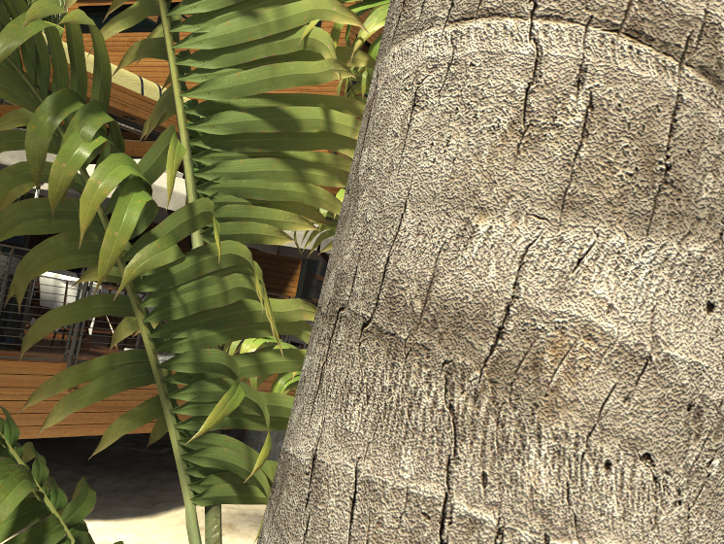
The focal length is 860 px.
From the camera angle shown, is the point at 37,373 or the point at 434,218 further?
the point at 37,373

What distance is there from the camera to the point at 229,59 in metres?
2.05

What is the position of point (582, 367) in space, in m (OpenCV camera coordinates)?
(0.14, 0.06, 0.53)

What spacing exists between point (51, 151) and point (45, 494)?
0.84m

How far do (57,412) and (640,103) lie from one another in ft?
6.61

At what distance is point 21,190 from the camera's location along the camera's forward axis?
86.3 inches

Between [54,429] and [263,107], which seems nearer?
[263,107]

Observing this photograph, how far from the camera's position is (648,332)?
0.53 meters

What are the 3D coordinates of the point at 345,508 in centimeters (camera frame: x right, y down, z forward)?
(-1, 16, 59)

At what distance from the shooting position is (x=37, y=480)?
217 centimetres

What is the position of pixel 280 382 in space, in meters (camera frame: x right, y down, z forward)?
(-0.39, 0.53, 4.16)

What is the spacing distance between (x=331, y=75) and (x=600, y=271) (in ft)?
4.82

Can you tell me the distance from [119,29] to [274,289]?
46.1 feet

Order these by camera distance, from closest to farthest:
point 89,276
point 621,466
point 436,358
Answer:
point 621,466 < point 436,358 < point 89,276

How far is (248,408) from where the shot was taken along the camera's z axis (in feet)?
6.71

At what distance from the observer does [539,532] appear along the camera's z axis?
529mm

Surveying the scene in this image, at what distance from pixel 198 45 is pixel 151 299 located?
24.0 inches

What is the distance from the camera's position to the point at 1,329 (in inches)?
331

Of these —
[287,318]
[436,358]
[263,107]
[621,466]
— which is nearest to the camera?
[621,466]

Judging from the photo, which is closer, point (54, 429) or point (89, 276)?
point (89, 276)

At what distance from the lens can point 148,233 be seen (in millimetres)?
1939

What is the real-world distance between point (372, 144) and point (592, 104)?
18 cm

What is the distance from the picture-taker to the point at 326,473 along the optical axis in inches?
23.9
